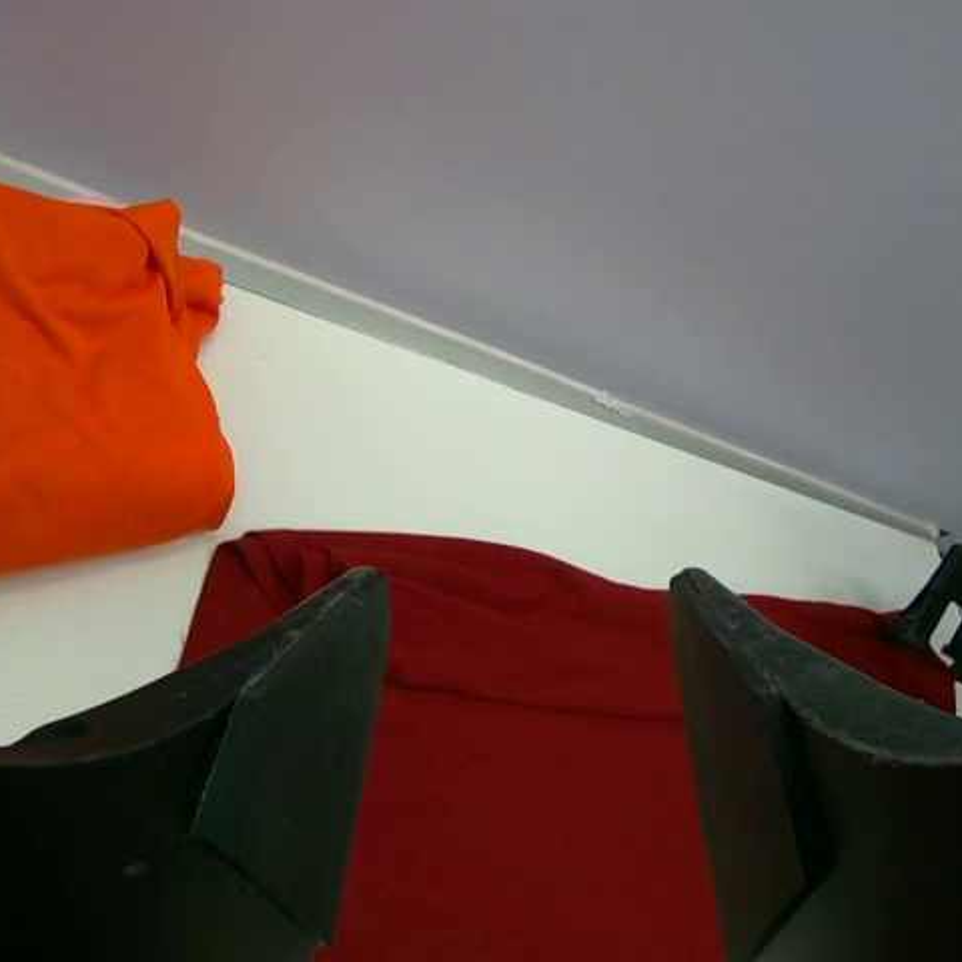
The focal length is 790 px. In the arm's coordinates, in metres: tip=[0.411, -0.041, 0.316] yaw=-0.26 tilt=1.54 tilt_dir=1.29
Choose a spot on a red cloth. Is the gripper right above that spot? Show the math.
Red cloth: at (530, 830)
Spot straight below the gripper: (172, 857)
Offset right in the image ≈ 0.187 m
Offset up in the image ≈ 0.036 m
Image right, in the arm's axes = (cos(yaw), sin(yaw)) = (cos(-0.26), sin(-0.26)) = (0.966, -0.257)
Image up, in the arm's axes = (-sin(yaw), cos(yaw)) = (0.257, 0.966)
Move = offset right × image right + offset up × image up = 0.187 × (0.966, -0.257) + 0.036 × (0.257, 0.966) = (0.190, -0.013) m
New position = tip + move = (0.411, -0.041) + (0.190, -0.013) = (0.601, -0.054) m
Distance to move = √(0.190² + (-0.013)²) = 0.190 m
Lined up (within 0.02 m)? 0.190 ≥ 0.02, so no
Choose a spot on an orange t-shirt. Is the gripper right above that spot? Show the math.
Orange t-shirt: at (67, 429)
Spot straight below the gripper: (172, 857)
Offset right in the image ≈ -0.103 m
Offset up in the image ≈ 0.158 m
Image right, in the arm's axes = (cos(yaw), sin(yaw)) = (cos(-0.26), sin(-0.26)) = (0.966, -0.257)
Image up, in the arm's axes = (-sin(yaw), cos(yaw)) = (0.257, 0.966)
Move = offset right × image right + offset up × image up = -0.103 × (0.966, -0.257) + 0.158 × (0.257, 0.966) = (-0.059, 0.179) m
New position = tip + move = (0.411, -0.041) + (-0.059, 0.179) = (0.352, 0.138) m
Distance to move = √((-0.059)² + 0.179²) = 0.188 m
Lined up (within 0.02 m)? 0.188 ≥ 0.02, so no
